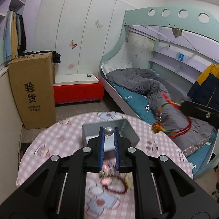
Behind the open grey box seen at [131, 133], at a greater camera distance, sits the spot at pixel [176, 119], by 42 cm.
Behind the small silver pearl bead seen at [109, 131], at a greater camera distance, sits the spot at pixel [27, 60], by 46 cm.
In this photo, of the tall cardboard box seen at [33, 91] and the red bench seen at [78, 91], the more distant one is the red bench.
